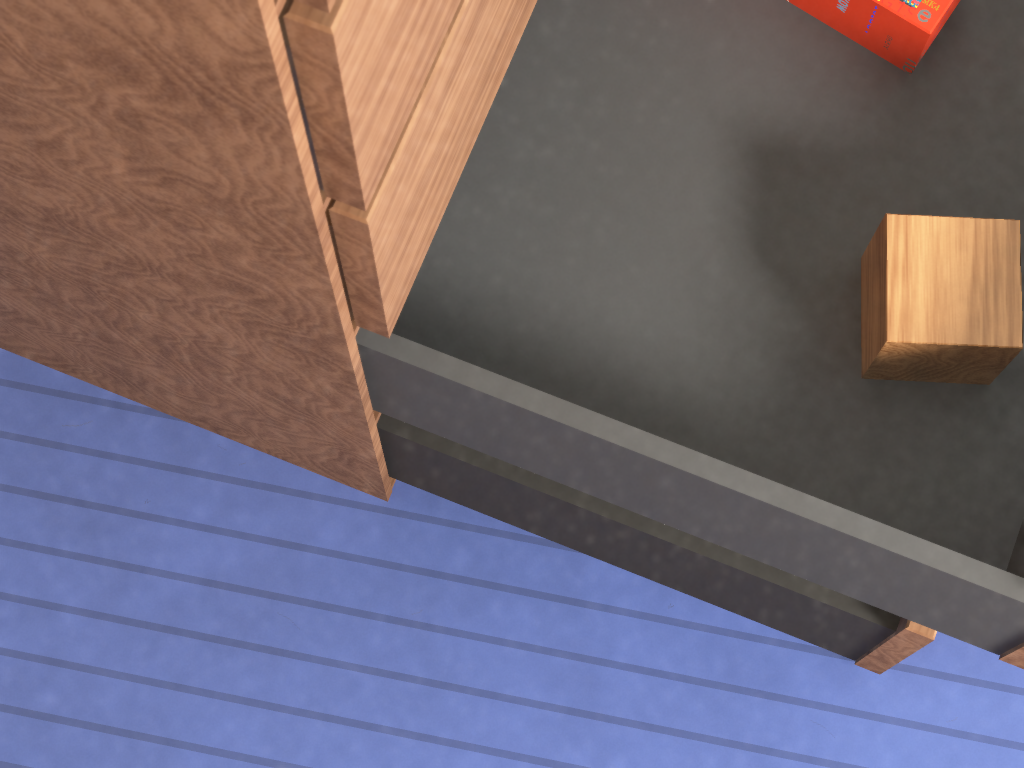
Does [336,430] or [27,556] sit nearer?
[336,430]

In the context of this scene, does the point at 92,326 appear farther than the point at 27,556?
No

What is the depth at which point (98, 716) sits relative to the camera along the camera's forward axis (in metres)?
0.836

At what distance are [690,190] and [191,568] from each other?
283 millimetres

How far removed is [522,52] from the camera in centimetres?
78.7

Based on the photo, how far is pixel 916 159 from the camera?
77.5 cm

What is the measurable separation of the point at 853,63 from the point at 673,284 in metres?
0.124

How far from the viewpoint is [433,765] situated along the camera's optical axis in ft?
2.728

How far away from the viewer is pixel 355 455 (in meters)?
0.793

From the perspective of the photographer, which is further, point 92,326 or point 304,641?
point 304,641

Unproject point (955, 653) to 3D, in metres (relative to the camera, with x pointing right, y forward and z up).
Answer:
(0.198, 0.847, -0.120)

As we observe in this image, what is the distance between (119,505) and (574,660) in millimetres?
218

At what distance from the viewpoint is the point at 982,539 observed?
73.2 cm

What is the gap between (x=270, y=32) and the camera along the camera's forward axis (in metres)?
0.408

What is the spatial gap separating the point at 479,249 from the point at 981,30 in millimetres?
231

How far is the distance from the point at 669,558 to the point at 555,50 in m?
0.217

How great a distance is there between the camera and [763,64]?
2.579 ft

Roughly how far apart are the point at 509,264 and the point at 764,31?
14.8cm

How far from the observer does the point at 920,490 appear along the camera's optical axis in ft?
2.420

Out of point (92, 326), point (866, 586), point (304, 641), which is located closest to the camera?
point (866, 586)

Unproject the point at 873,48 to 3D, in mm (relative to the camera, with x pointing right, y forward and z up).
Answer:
(150, 784, 139)

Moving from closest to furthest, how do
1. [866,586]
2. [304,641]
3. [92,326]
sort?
[866,586] → [92,326] → [304,641]

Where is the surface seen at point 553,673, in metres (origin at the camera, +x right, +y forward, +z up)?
(0.018, 0.843, -0.129)
